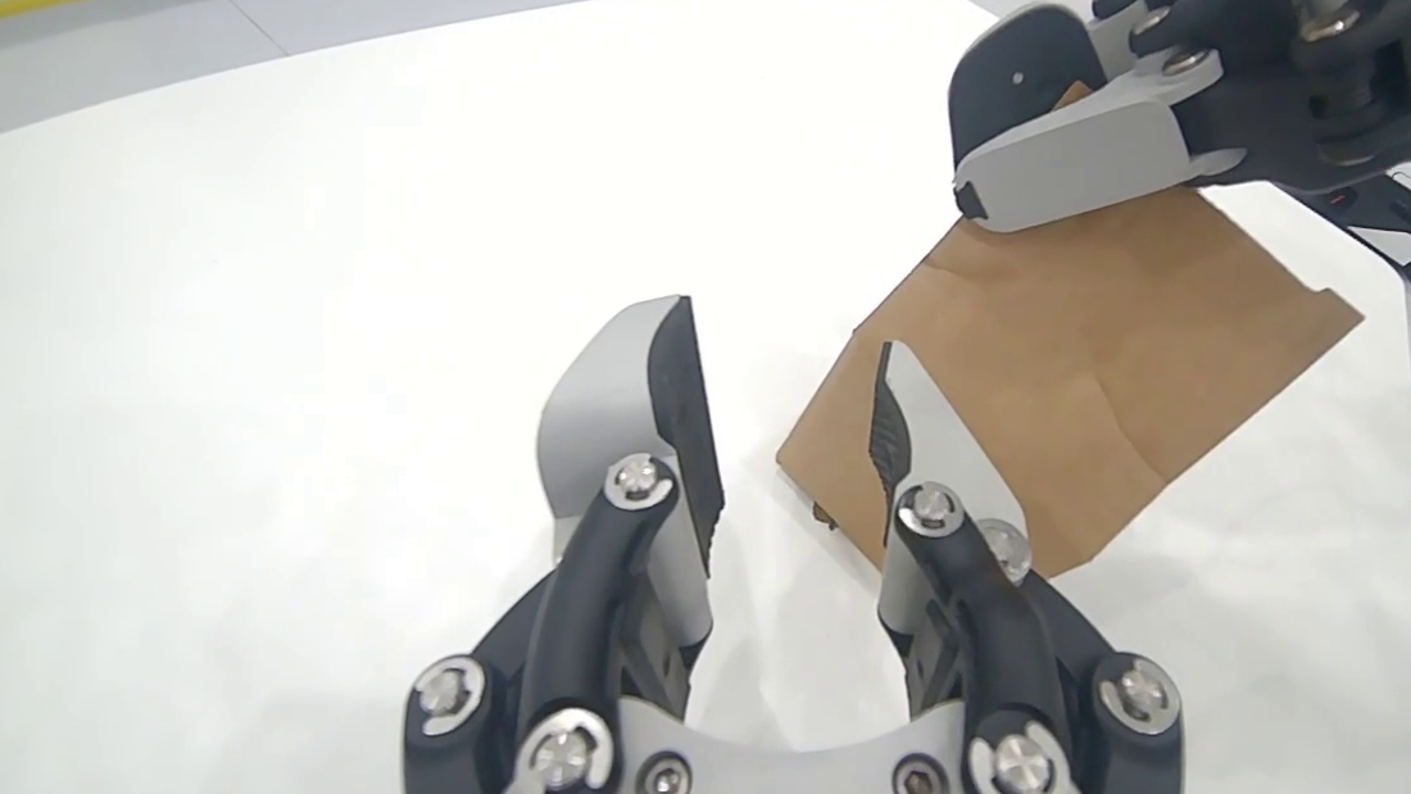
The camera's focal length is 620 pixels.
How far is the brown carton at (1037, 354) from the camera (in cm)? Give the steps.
Real span ≈ 8.7 cm
Edge pixels: (938, 241), (1159, 492)
Span in pixels = √((1159 − 938)² + (492 − 241)²) = 334 px
Depth = focal length × real span / span in pixels = 620 × 8.7 / 334 = 16.1 cm
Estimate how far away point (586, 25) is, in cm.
40.1
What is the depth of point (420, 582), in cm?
17.5
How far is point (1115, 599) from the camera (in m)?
0.23
